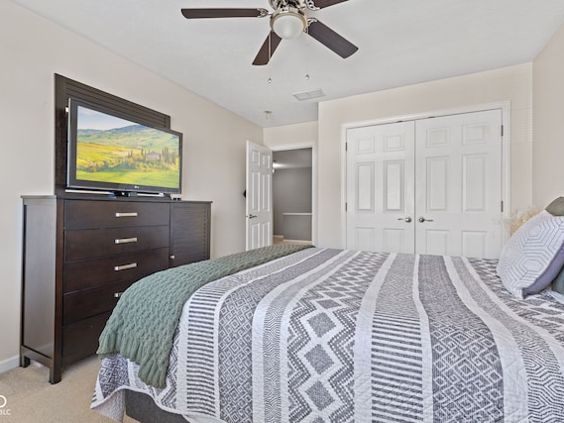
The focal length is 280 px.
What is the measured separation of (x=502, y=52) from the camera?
2594 millimetres

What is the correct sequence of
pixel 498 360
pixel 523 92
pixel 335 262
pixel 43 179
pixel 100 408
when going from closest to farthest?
1. pixel 498 360
2. pixel 100 408
3. pixel 335 262
4. pixel 43 179
5. pixel 523 92

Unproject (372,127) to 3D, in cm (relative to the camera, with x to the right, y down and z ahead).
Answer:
(113, -106, 352)

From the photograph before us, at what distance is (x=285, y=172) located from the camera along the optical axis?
340 inches

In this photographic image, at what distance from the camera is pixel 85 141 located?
2.16m

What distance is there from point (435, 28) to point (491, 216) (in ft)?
6.39

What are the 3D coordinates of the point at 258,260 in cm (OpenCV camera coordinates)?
(-14, 29, 166)

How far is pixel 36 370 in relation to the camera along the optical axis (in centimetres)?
194

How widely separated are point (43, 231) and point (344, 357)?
6.67 feet

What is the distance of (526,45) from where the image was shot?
247cm

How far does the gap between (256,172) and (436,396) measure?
12.5ft

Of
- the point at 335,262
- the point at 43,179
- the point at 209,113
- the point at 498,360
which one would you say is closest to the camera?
the point at 498,360

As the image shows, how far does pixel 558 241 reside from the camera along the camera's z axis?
1064mm

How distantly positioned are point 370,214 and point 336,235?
20.3 inches

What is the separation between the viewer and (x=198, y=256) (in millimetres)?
2937

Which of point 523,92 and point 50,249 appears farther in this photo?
point 523,92

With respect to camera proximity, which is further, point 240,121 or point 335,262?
point 240,121

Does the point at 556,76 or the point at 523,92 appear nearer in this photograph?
the point at 556,76

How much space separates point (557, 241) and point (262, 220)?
3.72 meters

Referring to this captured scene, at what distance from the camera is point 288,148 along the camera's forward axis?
486 centimetres

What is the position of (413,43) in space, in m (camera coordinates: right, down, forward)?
(1.14, -1.46, 2.42)

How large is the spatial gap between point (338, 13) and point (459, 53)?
4.45 feet

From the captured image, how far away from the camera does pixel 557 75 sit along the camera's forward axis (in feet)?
7.49
